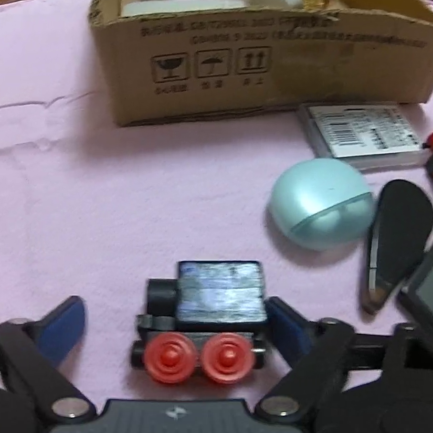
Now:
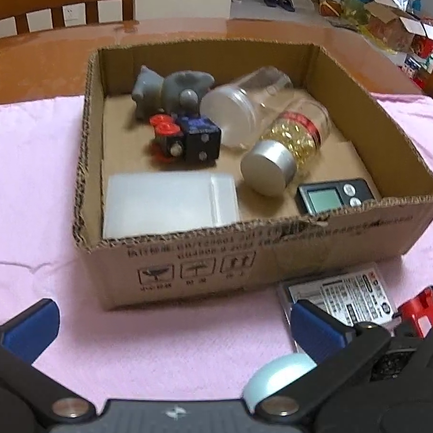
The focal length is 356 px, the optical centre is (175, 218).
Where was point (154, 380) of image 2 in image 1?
[170, 187]
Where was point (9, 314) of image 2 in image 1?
[18, 142]
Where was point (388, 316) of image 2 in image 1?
[416, 146]
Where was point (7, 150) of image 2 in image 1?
[26, 28]
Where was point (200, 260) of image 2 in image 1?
[215, 51]
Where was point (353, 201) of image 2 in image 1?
hidden
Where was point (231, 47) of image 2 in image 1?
out of view
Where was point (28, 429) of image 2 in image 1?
on the gripper
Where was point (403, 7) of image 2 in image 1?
out of view
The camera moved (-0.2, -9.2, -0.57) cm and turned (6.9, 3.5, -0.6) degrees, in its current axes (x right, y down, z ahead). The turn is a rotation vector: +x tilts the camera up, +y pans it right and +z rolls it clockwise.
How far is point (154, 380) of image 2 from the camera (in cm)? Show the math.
In image 1: (170, 187)
Lens distortion: too large to triangulate
Estimated depth ≈ 20.0 cm
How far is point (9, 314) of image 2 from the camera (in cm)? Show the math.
In image 1: (18, 142)
Lens distortion: too large to triangulate
Estimated depth ≈ 22.1 cm
